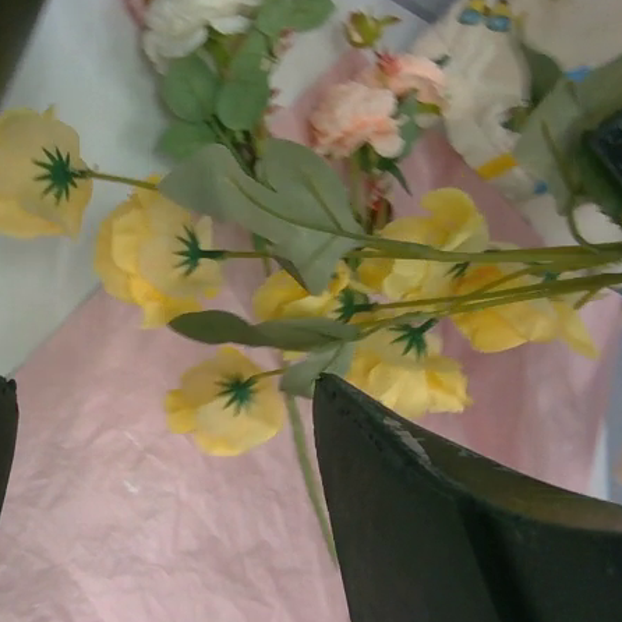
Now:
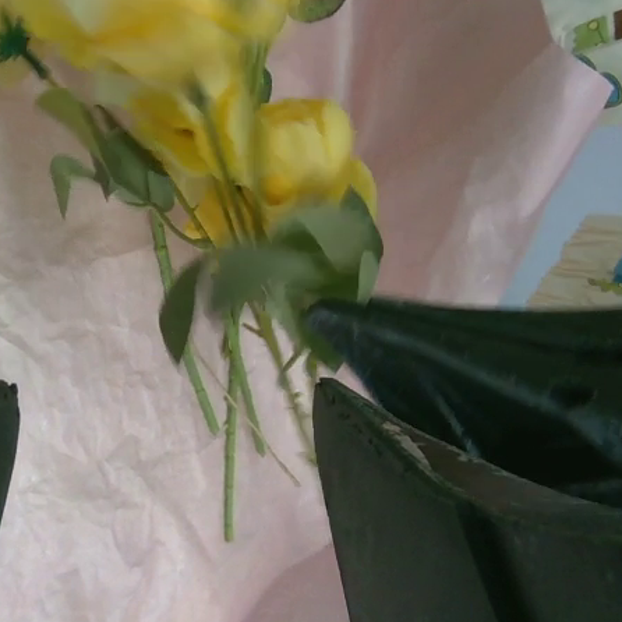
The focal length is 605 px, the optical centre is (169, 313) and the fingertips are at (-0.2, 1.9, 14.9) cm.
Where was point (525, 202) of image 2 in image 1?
[576, 381]
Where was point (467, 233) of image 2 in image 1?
[537, 404]
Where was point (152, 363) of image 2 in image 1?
[283, 486]
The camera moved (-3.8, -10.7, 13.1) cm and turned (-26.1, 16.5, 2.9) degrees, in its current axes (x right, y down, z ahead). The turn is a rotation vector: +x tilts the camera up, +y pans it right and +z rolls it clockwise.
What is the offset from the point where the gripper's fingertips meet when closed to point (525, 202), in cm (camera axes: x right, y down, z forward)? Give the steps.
Same point in image 1: (576, 381)
Lens distortion: small
With the camera's turn undone = (576, 381) rotated by (26.1, -16.5, -2.9) degrees = (368, 89)
Disparity in x = 368 - 525 = -157 px
Pixels from centre = 368 - 169 = 199 px
Depth = (focal length × move right - pixels from centre × move ahead) / disparity = (605 × (-3.8) - 199 × 13.1) / (-157) = (-2299 - 2606.9) / (-157) = -4905.9 / (-157) = 31.2 cm
Right of the camera ≈ 18.5 cm
Down from the camera ≈ -5.8 cm
From the fingertips = (right, down, depth) - fingertips = (18.5, -5.8, 31.2) - (-0.2, 1.9, 14.9) = (18.7, -7.7, 16.3) cm
Is that point where the fingertips would close? no
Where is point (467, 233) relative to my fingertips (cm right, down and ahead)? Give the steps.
Same point in image 1: (537, 404)
Lens distortion: small
With the camera's turn undone = (537, 404) rotated by (26.1, -16.5, -2.9) degrees = (334, 112)
Disparity in x = 334 - 467 = -133 px
Pixels from centre = 334 - 169 = 165 px
Depth = (focal length × move right - pixels from centre × move ahead) / disparity = (605 × (-3.8) - 165 × 13.1) / (-133) = (-2299 - 2161.5) / (-133) = -4460.5 / (-133) = 33.5 cm
Right of the camera = (x - centre x) × depth / focal length = (467 - 169) × 33.5 / 605 = 16.5 cm
Down from the camera = (y - centre y) × depth / focal length = (233 - 313) × 33.5 / 605 = -4.4 cm
From the fingertips = (right, down, depth) - fingertips = (16.5, -4.4, 33.5) - (-0.2, 1.9, 14.9) = (16.7, -6.3, 18.6) cm
Is that point where the fingertips would close? no
